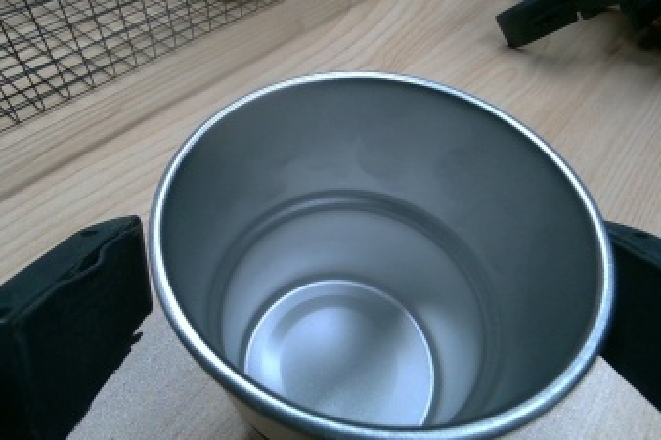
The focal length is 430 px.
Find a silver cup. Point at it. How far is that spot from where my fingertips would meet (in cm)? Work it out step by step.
Where the fingertips would meet: at (349, 233), depth ≈ 11.4 cm
Silver cup: at (380, 259), depth ≈ 13.9 cm
Forward = object depth − fingertip depth = 13.9 − 11.4 = 2.5 cm
Right of the fingertips ≈ 1.2 cm
Down from the fingertips ≈ 1.0 cm
Straight-line distance = √(forward² + right² + down²) = √(2.5² + 1.2² + 1.0²) = 2.9 cm
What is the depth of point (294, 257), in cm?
13.8
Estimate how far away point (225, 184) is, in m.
0.098
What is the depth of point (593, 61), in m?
0.267
